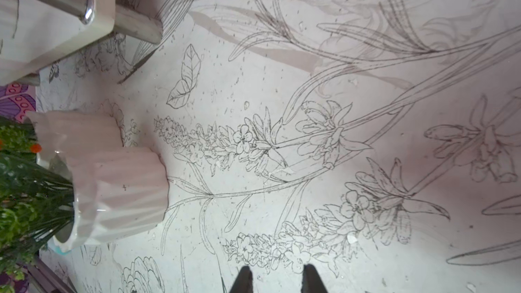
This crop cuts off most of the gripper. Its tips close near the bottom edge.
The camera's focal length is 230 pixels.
> What's the horizontal offset of the white pot at [120, 184] from the tool tip in this view? I need it in mm. Use a full sentence.
The left-right offset of the white pot at [120, 184] with respect to the end effector is 145 millimetres to the left.
> how far do the fingers have to go forward to get to the white pot at [120, 184]
I need it in mm. Use a full sentence.
The forward offset of the white pot at [120, 184] from the gripper's fingertips along the gripper's axis is 117 millimetres.
